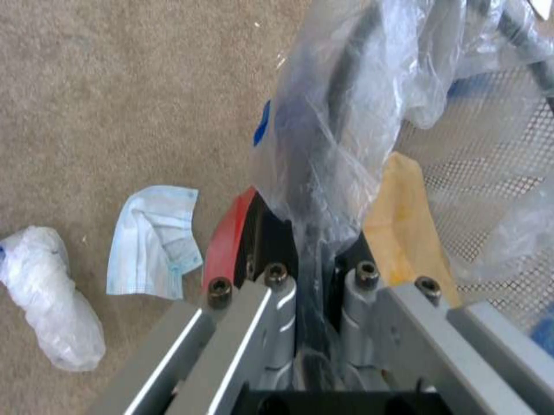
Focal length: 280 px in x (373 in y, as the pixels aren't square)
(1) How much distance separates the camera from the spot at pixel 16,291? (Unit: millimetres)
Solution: Approximately 291 mm.
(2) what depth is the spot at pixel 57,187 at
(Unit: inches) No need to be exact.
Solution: Approximately 14 in.
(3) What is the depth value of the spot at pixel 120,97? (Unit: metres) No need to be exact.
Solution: Approximately 0.38 m.
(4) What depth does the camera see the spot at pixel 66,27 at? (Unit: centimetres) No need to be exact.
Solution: Approximately 37 cm.
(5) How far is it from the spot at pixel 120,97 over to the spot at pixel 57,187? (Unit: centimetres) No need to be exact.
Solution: Approximately 12 cm.
